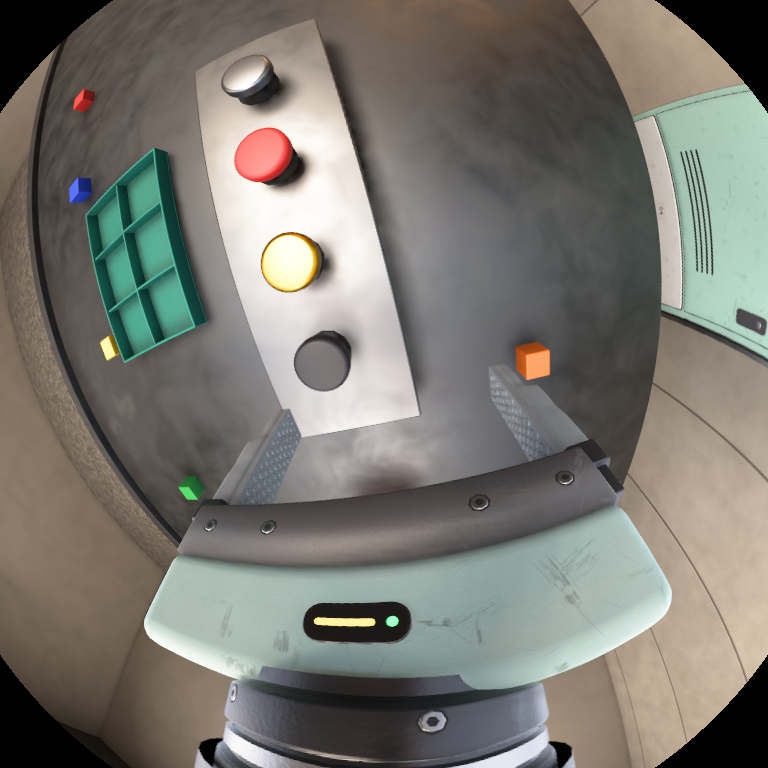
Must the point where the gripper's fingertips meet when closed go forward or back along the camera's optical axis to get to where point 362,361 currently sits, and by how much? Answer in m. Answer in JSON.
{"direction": "forward", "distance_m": 0.087}

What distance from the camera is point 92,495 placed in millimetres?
1906

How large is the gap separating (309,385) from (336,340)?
41 millimetres

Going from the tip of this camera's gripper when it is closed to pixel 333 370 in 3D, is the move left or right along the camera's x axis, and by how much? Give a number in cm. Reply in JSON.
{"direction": "left", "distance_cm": 4.0}

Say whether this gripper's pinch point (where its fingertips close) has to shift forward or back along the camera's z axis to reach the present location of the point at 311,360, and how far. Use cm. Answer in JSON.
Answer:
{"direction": "forward", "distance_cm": 5.2}

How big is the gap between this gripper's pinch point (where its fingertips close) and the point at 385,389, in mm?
98

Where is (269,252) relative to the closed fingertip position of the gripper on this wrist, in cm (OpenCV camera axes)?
(-8.2, -10.2, 1.8)

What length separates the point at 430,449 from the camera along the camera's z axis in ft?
1.08

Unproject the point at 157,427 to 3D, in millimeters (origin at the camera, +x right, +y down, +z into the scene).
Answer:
(-343, 66, 330)

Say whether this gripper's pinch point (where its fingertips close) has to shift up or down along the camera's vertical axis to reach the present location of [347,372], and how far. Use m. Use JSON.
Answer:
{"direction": "up", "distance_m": 0.019}

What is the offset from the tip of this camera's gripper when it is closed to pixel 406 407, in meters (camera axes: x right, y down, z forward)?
(0.018, 0.011, 0.106)

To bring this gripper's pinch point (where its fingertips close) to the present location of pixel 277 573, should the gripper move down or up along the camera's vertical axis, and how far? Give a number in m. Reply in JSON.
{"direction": "down", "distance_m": 0.029}

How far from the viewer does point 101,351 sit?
0.28 meters

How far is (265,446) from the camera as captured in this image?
12.2 centimetres

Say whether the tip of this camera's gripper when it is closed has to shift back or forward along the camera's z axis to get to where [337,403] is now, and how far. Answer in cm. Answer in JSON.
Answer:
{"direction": "forward", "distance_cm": 10.5}

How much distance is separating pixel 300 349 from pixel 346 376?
1.57 inches

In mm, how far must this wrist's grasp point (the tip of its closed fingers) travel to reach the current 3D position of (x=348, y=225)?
141

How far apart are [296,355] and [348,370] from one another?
0.134ft

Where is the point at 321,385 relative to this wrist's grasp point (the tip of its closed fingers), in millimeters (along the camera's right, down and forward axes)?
(-51, -10, 61)

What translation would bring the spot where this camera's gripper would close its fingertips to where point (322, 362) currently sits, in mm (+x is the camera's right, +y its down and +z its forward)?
(-48, -27, 53)
